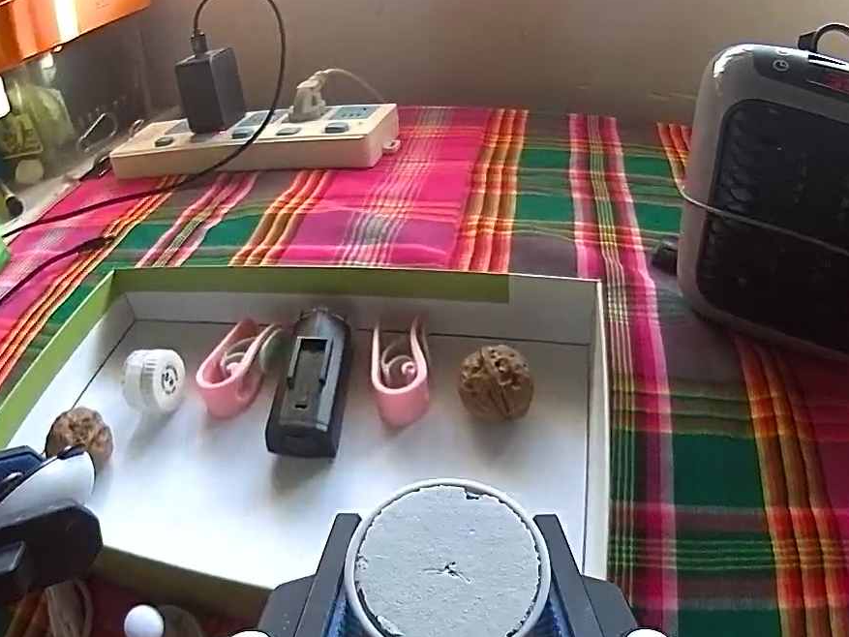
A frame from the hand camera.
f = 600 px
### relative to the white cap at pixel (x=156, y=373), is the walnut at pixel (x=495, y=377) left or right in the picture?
right

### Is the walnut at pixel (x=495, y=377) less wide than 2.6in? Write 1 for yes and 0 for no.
1

